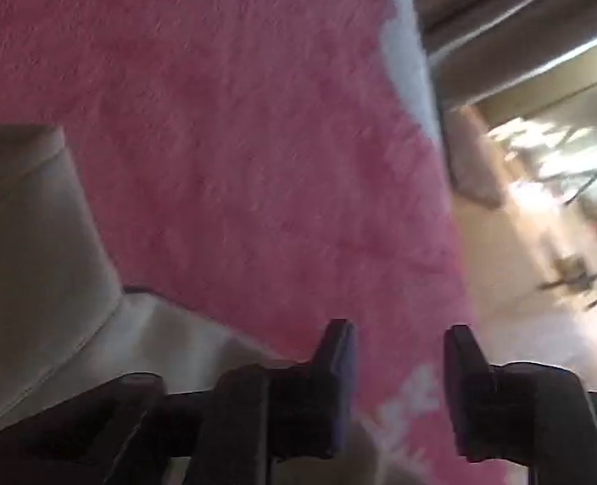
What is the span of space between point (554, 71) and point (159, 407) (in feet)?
5.510

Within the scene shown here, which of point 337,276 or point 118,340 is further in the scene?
point 337,276

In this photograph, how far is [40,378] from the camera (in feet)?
0.598

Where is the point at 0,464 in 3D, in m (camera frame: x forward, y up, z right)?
(0.071, -0.028, -0.038)

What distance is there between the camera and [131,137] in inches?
10.18

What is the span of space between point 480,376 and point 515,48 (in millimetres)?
1455

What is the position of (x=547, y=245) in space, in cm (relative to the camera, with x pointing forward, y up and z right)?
(186.2, -1.6, 76.2)

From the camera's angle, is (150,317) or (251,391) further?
(150,317)

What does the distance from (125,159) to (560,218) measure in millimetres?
2009

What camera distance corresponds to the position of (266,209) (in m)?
0.300

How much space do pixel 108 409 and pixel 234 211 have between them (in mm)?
201

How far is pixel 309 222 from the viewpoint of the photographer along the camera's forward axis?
317 mm

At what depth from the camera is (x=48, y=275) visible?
185 mm

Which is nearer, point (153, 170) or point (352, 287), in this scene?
point (153, 170)

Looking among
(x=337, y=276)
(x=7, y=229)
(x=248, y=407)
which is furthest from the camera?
(x=337, y=276)

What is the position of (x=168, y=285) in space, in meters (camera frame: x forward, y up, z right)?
(0.248, -0.017, -0.052)

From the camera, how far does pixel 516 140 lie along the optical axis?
1.855 meters

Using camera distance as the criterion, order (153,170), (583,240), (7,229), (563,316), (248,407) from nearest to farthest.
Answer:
(248,407), (7,229), (153,170), (563,316), (583,240)

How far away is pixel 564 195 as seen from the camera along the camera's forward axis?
203.7 centimetres

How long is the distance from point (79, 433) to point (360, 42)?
0.370 metres

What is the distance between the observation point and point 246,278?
277 millimetres

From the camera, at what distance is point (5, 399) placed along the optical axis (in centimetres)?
17.5

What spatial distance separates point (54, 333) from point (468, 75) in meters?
1.462
